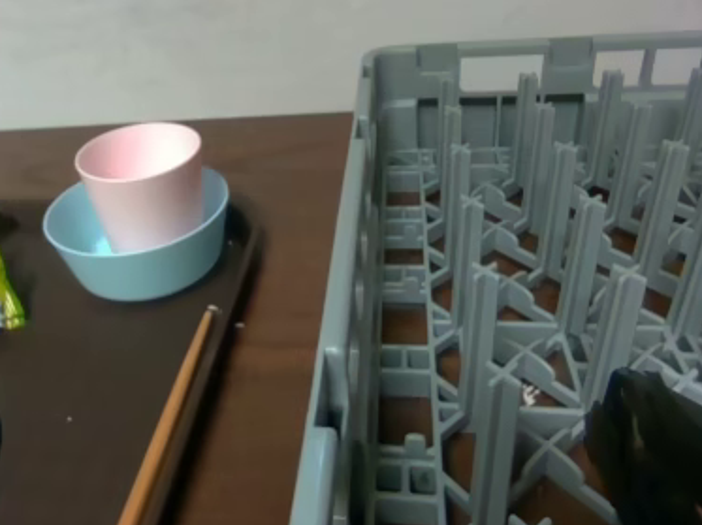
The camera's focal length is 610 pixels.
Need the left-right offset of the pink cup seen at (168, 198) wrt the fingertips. Roughly 70 mm to the left.
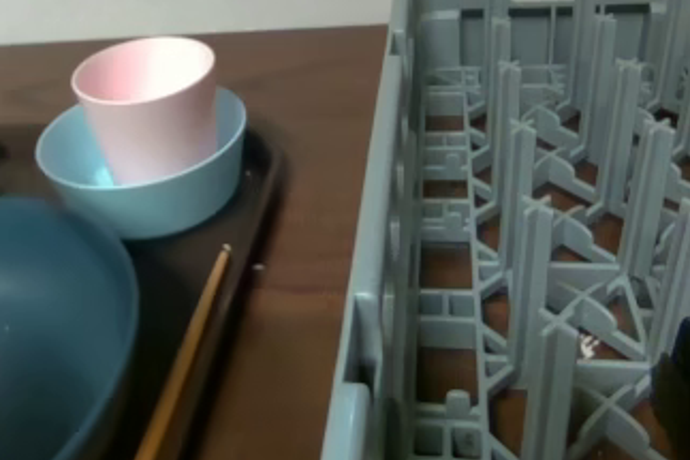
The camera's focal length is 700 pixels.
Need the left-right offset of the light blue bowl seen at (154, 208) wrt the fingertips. Roughly 83 mm to the left.
